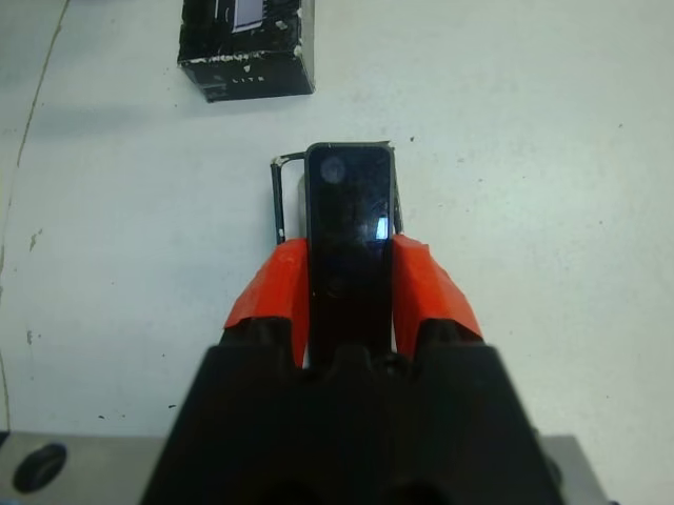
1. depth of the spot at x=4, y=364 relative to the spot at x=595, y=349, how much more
31mm.
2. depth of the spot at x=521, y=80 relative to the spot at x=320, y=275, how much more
23mm.
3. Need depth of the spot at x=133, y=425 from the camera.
143mm.
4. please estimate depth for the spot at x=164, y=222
150mm.
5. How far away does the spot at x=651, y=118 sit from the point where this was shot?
129mm.
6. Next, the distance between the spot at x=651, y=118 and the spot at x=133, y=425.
264mm.
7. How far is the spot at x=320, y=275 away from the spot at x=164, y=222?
89mm.
